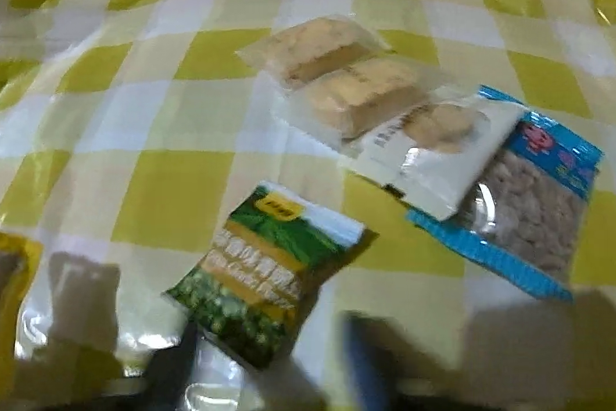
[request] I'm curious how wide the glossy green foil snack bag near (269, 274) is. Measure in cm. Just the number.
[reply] 7
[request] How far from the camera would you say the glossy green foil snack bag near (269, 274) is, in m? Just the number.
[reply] 0.13
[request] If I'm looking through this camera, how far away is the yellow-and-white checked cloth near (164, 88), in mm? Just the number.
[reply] 212
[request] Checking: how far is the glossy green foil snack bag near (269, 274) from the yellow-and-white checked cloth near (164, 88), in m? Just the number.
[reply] 0.15
